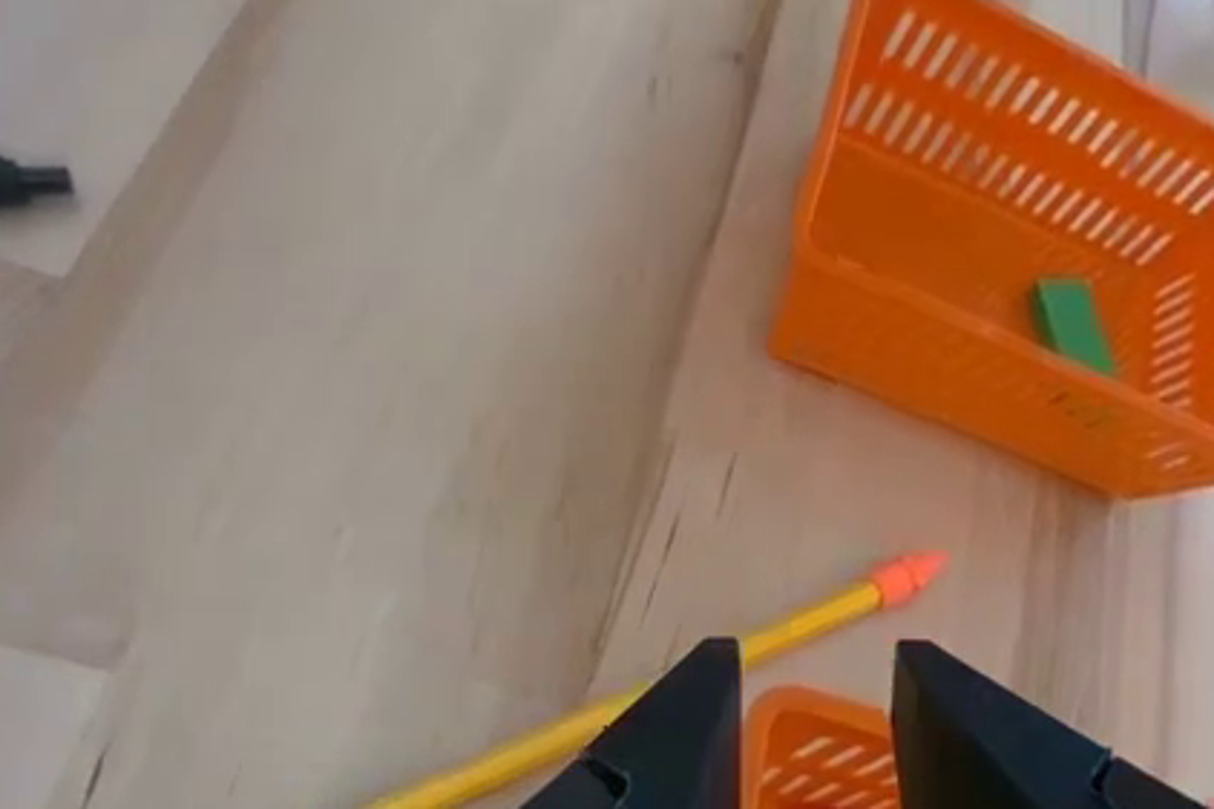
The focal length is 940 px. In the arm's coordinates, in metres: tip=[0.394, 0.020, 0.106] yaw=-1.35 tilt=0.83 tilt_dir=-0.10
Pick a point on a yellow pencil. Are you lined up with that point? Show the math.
Yellow pencil: pixel (530, 752)
Where the gripper would land if it went straight down: (615, 797)
Gap right in the image ≈ -0.021 m
Gap up in the image ≈ 0.008 m
Image right, in the arm's axes = (cos(yaw), sin(yaw)) = (cos(-1.35), sin(-1.35)) = (0.219, -0.976)
Image up, in the arm's axes = (-sin(yaw), cos(yaw)) = (0.976, 0.219)
Move = gap right · image right + gap up · image up = -0.021 · (0.219, -0.976) + 0.008 · (0.976, 0.219) = (0.003, 0.022) m
Target = tip + move = (0.394, 0.020) + (0.003, 0.022) = (0.397, 0.042) m
Distance to move = √(0.003² + 0.022²) = 0.022 m
Lined up (within 0.02 m)? 0.022 ≥ 0.02, so no
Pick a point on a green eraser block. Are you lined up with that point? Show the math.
Green eraser block: pixel (1068, 321)
Where the gripper would land if it went straight down: (615, 797)
Gap right in the image ≈ 0.134 m
Gap up in the image ≈ 0.150 m
Image right, in the arm's axes = (cos(yaw), sin(yaw)) = (cos(-1.35), sin(-1.35)) = (0.219, -0.976)
Image up, in the arm's axes = (-sin(yaw), cos(yaw)) = (0.976, 0.219)
Move = gap right · image right + gap up · image up = 0.134 · (0.219, -0.976) + 0.150 · (0.976, 0.219) = (0.176, -0.098) m
Target = tip + move = (0.394, 0.020) + (0.176, -0.098) = (0.570, -0.078) m
Distance to move = √(0.176² + (-0.098)²) = 0.201 m
Lined up (within 0.02 m)? 0.201 ≥ 0.02, so no
